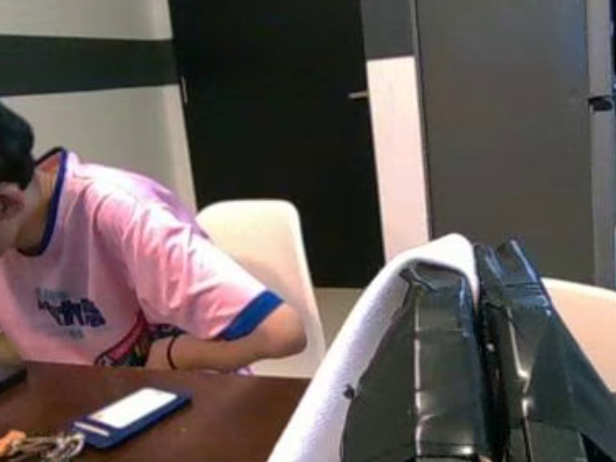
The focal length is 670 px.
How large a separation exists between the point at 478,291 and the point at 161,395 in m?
0.657

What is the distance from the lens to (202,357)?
900mm

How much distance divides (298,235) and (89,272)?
413 millimetres

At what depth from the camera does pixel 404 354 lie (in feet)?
0.256

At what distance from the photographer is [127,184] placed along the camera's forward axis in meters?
0.911

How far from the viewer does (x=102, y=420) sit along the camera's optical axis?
2.158ft

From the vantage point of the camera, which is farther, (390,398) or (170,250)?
(170,250)

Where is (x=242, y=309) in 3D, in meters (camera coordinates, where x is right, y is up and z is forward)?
(-0.079, -0.097, 0.853)

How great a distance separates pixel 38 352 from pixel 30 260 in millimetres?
148

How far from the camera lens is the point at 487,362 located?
3.09 inches

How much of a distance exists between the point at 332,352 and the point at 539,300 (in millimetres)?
40

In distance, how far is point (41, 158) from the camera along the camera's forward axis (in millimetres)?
959

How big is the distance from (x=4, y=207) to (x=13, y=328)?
0.848ft

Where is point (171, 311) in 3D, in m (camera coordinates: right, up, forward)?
(-0.171, -0.102, 0.889)

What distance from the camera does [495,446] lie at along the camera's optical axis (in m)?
0.073

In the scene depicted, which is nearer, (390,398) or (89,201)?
(390,398)

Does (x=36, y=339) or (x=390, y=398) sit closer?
(x=390, y=398)

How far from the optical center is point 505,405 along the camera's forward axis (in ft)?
0.238

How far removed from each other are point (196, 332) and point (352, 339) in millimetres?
805

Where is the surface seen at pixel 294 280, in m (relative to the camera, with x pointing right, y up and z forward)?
(-0.019, -0.087, 1.212)

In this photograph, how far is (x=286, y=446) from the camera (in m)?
0.104
